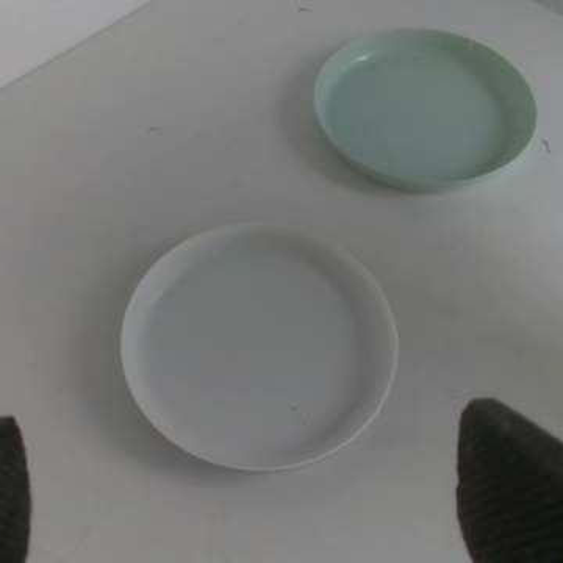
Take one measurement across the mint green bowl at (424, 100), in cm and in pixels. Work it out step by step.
True span ≈ 19.4 cm
Edges: (316, 110), (535, 110)
Span in the image = 535 - 316 = 219 px
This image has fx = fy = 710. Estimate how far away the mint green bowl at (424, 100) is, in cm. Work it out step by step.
Depth = focal length × true span / span in the image = 710 × 19.4 / 219 = 62.9 cm
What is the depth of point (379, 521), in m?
0.440
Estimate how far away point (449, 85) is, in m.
0.687
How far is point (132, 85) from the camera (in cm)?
69.6
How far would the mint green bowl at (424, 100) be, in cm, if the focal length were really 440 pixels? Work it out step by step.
Depth = focal length × true span / span in the image = 440 × 19.4 / 219 = 39.0 cm
